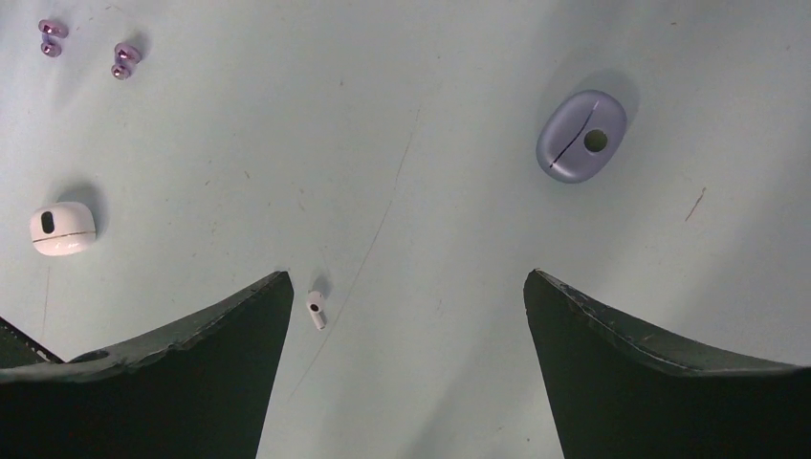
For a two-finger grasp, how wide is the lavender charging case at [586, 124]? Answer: Roughly 4.7 cm.
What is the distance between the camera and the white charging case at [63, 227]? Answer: Roughly 34.5 cm.
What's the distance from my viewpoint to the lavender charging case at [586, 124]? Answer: Roughly 26.8 cm.
